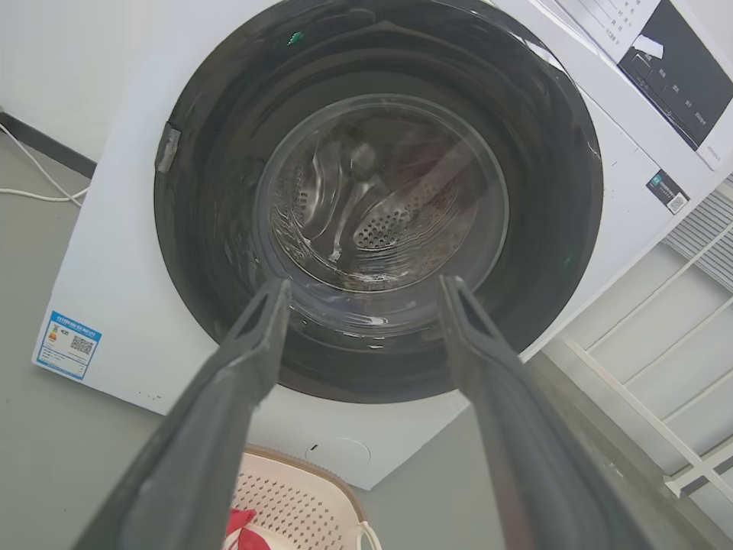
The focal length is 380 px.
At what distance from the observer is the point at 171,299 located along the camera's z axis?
494mm

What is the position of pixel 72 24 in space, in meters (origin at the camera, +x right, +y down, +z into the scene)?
(-0.682, -0.582, 0.824)

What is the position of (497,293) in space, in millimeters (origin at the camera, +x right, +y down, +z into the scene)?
(167, 24, 478)

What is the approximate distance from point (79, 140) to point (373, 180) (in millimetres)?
945

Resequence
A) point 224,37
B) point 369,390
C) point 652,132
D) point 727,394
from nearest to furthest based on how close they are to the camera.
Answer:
1. point 224,37
2. point 652,132
3. point 369,390
4. point 727,394

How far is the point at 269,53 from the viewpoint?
332 millimetres

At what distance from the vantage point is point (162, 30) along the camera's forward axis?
1.123ft

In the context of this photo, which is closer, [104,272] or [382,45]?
[382,45]

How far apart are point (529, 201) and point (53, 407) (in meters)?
0.723

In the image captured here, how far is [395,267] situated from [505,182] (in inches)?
7.50

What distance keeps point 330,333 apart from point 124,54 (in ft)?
2.851

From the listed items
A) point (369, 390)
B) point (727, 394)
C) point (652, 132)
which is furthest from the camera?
point (727, 394)

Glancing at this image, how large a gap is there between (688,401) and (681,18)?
6.301 feet

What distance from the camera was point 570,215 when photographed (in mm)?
406

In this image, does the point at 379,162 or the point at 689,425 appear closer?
the point at 379,162

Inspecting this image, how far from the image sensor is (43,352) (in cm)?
54.0

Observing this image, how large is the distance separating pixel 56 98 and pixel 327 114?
0.946 metres

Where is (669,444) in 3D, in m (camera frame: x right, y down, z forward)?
(1.433, 0.804, 1.722)

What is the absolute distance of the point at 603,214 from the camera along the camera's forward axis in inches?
17.73

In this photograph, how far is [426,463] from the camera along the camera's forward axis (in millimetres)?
914

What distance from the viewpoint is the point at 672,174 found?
1.410 feet

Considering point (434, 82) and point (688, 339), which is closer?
point (434, 82)

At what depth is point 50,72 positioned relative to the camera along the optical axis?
34.46 inches
